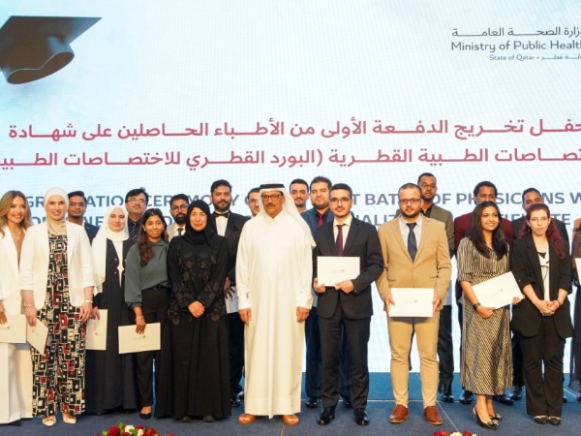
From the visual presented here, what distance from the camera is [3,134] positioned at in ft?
20.3

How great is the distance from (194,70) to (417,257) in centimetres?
303

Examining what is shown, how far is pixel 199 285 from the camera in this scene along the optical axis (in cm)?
412

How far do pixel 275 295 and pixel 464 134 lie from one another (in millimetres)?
2688

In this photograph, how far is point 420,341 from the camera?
3999mm

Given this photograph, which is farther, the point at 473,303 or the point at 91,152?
the point at 91,152

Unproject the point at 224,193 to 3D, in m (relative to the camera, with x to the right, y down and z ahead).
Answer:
(-0.43, -0.16, 4.72)

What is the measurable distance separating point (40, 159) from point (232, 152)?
5.40 feet

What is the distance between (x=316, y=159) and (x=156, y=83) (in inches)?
59.8

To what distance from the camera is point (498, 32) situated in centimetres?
603

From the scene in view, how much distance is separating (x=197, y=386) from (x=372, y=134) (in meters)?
2.84

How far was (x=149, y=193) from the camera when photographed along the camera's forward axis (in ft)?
19.9

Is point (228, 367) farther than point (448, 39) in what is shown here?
No

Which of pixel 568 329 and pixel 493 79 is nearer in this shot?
pixel 568 329

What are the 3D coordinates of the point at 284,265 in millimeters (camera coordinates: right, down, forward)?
(-34, 276, 4093)

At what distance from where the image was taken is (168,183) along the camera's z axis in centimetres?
608

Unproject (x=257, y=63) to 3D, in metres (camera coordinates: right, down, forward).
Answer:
(-0.28, -1.32, 6.14)

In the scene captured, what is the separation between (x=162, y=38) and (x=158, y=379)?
3.22 metres

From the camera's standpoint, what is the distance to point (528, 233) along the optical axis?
4027 millimetres

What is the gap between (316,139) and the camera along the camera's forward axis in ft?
19.8

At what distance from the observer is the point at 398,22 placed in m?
6.07
